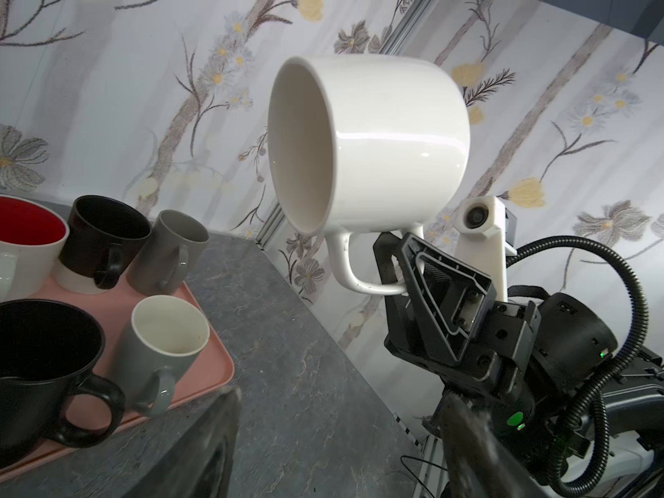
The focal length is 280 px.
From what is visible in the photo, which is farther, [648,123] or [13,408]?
[648,123]

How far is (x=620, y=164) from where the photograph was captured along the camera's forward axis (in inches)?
22.56

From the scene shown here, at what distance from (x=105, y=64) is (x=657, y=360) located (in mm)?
875

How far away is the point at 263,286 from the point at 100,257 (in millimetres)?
380

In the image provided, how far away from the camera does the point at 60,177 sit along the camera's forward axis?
1.663 feet

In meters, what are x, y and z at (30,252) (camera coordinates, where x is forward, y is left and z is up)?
(0.299, 0.313, -0.004)

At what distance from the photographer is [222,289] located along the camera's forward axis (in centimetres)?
59.4

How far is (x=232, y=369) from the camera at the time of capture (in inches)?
16.99

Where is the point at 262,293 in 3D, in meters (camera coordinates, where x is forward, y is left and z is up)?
(0.686, 0.167, -0.101)

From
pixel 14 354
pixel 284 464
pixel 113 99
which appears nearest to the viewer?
pixel 14 354

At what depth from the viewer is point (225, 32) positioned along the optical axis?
0.547 meters

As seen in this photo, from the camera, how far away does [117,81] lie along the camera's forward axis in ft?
1.583

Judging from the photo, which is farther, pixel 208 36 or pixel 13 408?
pixel 208 36

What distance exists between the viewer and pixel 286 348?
1.902 ft

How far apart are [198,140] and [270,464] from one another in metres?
0.606

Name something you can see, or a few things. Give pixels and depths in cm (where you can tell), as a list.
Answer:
- grey mug [167,254]: 42.6 cm
- large black mug [22,370]

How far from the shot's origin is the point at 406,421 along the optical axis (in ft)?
2.378

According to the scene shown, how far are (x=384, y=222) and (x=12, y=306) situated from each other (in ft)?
0.999
